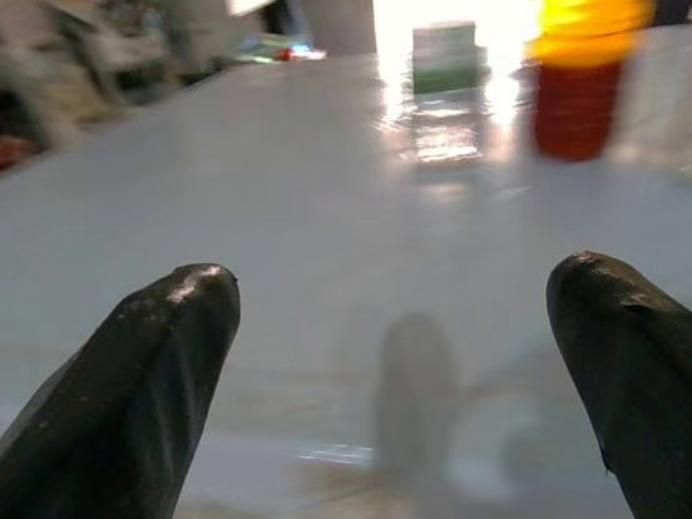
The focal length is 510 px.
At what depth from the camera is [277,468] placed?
16.3 centimetres

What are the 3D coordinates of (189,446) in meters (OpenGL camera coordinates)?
(-0.024, -0.029, -0.080)

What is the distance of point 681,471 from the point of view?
2.46 inches

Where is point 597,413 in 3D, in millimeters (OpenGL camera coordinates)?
(41, -25, -81)

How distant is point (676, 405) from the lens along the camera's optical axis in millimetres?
63

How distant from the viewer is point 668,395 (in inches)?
2.51

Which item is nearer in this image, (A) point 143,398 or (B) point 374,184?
(A) point 143,398

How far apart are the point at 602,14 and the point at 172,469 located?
11.94 inches

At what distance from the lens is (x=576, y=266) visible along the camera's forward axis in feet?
0.311

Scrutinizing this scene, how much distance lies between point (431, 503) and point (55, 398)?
0.390ft

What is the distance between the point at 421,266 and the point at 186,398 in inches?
6.77

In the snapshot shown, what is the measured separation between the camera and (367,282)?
0.230 meters

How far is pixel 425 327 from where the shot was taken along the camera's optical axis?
198 millimetres

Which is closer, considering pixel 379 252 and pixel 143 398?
pixel 143 398

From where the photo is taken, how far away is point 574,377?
0.301 feet

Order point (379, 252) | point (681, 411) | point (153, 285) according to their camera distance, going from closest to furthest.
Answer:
1. point (681, 411)
2. point (153, 285)
3. point (379, 252)

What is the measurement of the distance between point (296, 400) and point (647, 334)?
0.130 meters

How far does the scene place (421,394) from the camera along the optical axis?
17.2cm

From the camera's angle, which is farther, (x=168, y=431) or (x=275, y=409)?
(x=275, y=409)

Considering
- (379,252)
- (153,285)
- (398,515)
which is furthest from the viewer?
(379,252)

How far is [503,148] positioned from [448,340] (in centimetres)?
20.3

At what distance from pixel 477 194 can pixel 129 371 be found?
25.9 centimetres

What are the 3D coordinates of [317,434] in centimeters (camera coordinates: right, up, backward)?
(-0.9, -5.7, -16.6)
